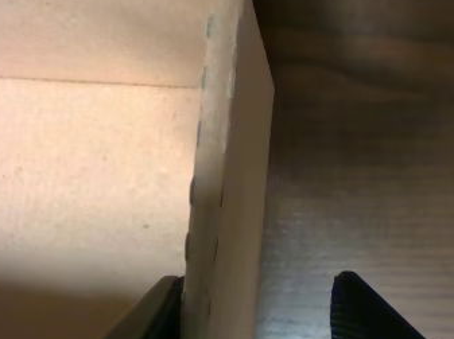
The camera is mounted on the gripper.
The box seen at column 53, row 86 is on the left or the right of the end effector? left
To line the tool tip up with the box, do you move up or down in the image? up
By how much should the gripper move forward to bring its tips level with the box? (Unit: cm) 10.8
